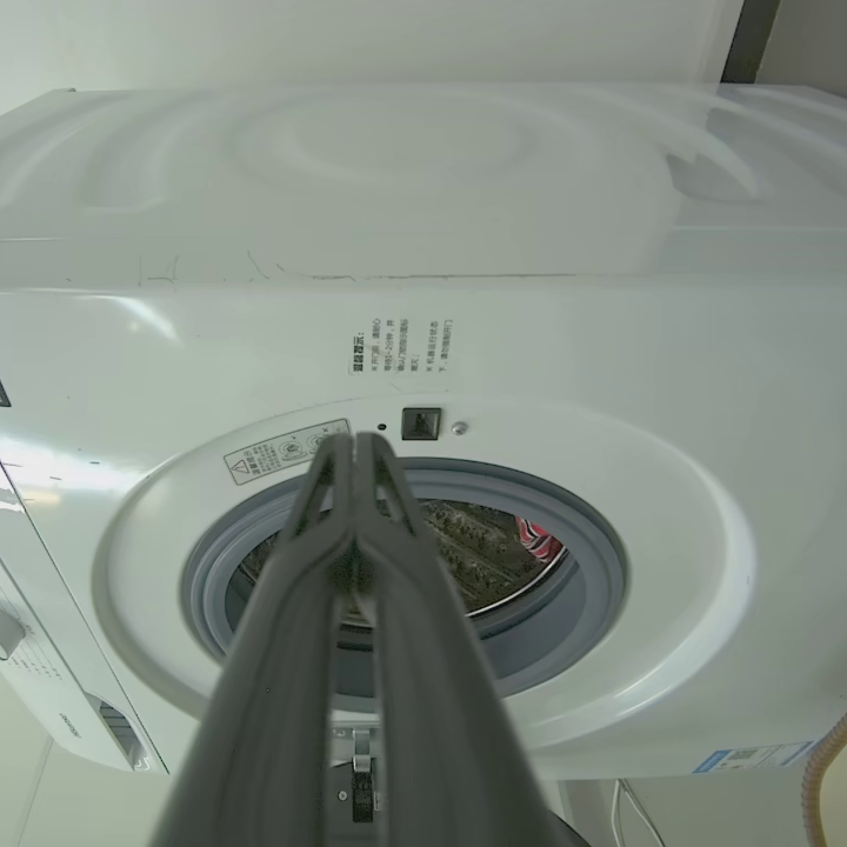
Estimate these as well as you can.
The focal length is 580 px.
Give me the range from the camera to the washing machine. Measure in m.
0.273 m
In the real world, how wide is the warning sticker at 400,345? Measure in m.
0.030 m
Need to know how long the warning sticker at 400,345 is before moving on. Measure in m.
0.051 m
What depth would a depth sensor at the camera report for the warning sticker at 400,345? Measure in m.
0.281 m
